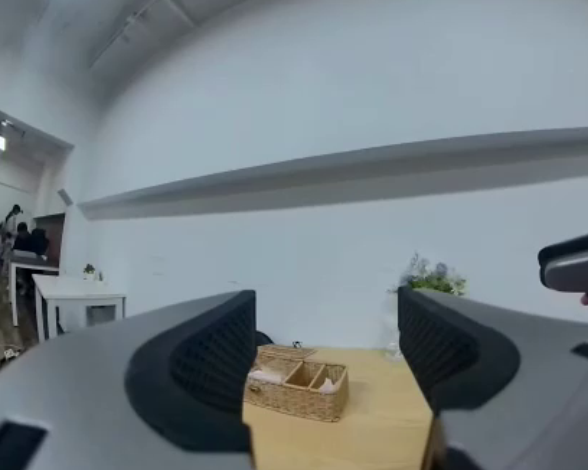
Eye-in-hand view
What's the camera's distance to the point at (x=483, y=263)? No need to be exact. About 0.62 m.
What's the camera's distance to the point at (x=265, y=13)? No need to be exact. About 0.99 m.
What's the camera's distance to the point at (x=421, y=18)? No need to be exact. About 0.58 m.
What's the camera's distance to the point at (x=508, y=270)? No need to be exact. About 0.58 m.
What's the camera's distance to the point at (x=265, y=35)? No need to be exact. About 0.95 m.
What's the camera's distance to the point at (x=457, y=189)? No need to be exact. About 0.67 m.
